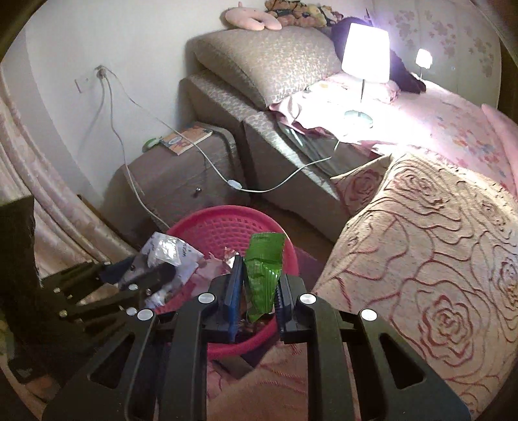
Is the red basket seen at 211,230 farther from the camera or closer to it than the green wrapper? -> farther
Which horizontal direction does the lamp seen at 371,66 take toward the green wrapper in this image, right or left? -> left
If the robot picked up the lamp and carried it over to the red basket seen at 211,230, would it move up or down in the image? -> down
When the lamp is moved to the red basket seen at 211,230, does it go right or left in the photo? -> left
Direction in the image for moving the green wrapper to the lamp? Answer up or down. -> up
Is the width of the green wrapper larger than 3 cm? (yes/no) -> No.
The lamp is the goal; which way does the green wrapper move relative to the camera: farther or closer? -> farther
